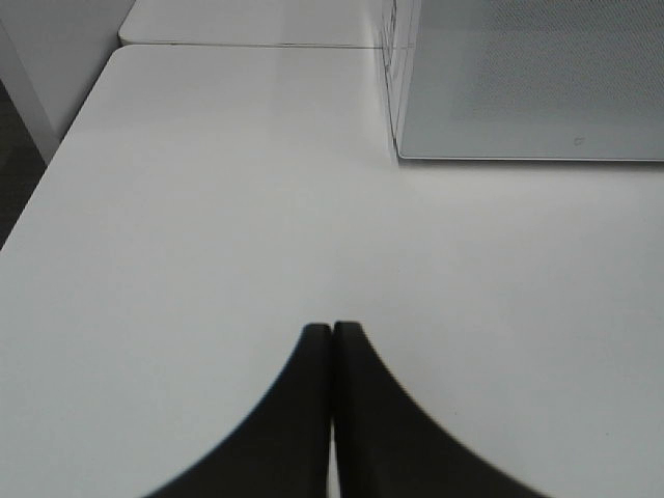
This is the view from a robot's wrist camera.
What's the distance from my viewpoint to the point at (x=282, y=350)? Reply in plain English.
In this image, the depth of the point at (x=282, y=350) is roughly 39.3 centimeters.
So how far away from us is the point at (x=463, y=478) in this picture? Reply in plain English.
The scene depth at the point at (x=463, y=478) is 6.1 centimeters.
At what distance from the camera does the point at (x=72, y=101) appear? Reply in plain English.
The distance from the camera to the point at (x=72, y=101) comes out to 61.6 centimeters.
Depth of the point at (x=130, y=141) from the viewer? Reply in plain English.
The distance from the camera to the point at (x=130, y=141) is 56.8 centimeters.
